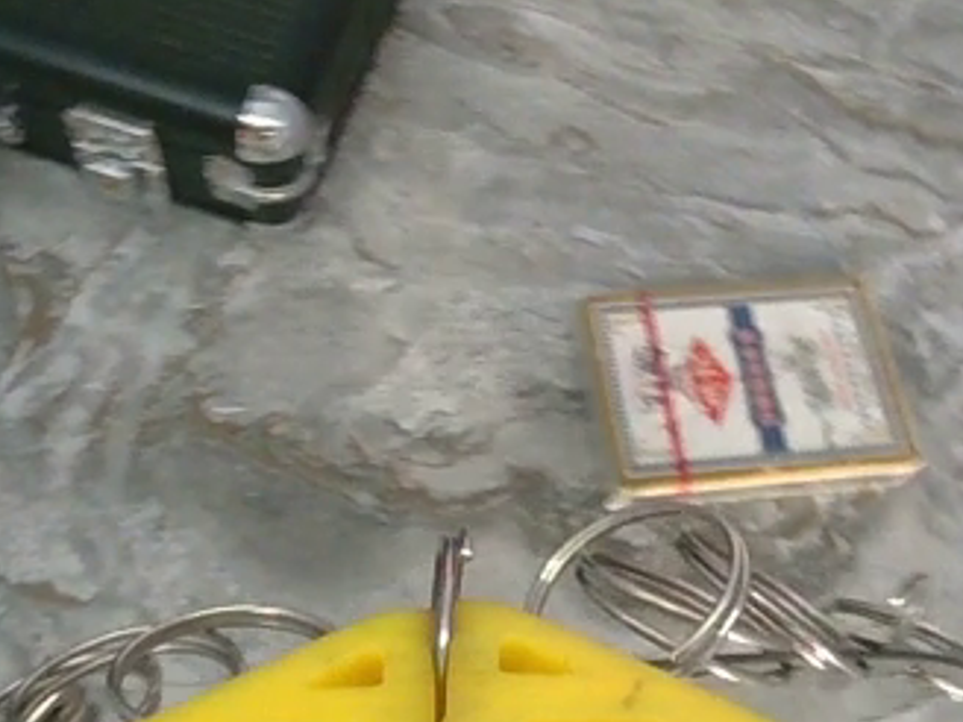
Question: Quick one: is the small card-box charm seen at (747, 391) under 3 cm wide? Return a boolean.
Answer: false

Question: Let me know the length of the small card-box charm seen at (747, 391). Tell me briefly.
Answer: Around 8.7 cm, longest side.

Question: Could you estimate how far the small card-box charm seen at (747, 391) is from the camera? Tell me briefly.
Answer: 32.5 cm, roughly.

